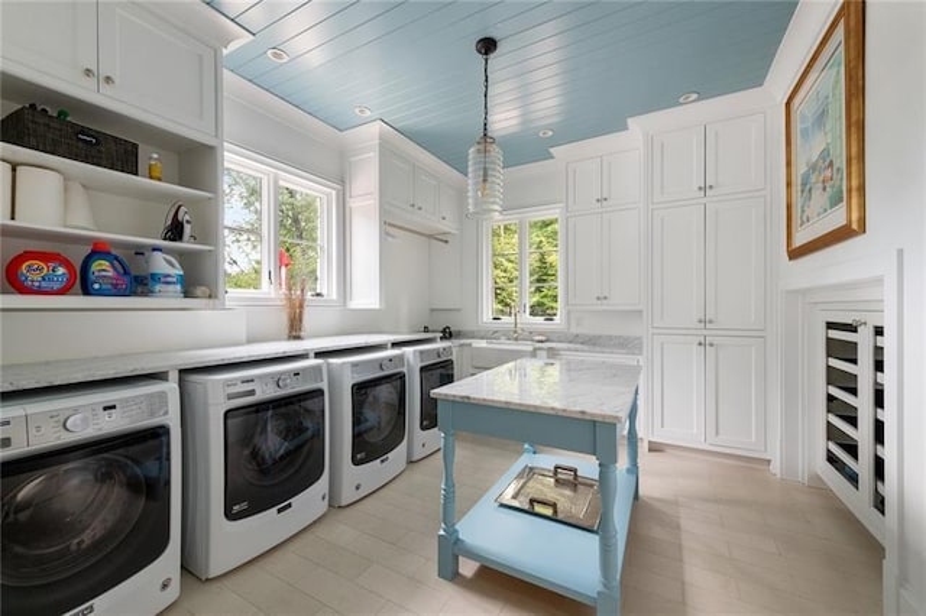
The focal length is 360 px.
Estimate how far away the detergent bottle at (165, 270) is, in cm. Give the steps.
Edges: (159, 248), (159, 296)
Physical size ≈ 24.6 cm
Apparent size = 296 − 248 = 48 px
Distance = focal length × physical size ÷ apparent size = 360 × 24.6 ÷ 48 = 184.5 cm
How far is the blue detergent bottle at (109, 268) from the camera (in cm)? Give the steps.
Edges: (104, 241), (104, 296)
Physical size ≈ 25.5 cm
Apparent size = 296 − 241 = 55 px
Distance = focal length × physical size ÷ apparent size = 360 × 25.5 ÷ 55 = 166.9 cm
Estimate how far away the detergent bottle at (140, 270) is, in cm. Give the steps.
Edges: (138, 250), (141, 295)
Physical size ≈ 23.9 cm
Apparent size = √((141 − 138)² + (295 − 250)²) = 45 px
Distance = focal length × physical size ÷ apparent size = 360 × 23.9 ÷ 45 = 191.2 cm
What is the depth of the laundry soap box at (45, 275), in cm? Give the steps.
Edges: (4, 273), (77, 273)
Physical size ≈ 30.4 cm
Apparent size = 77 − 4 = 73 px
Distance = focal length × physical size ÷ apparent size = 360 × 30.4 ÷ 73 = 149.9 cm
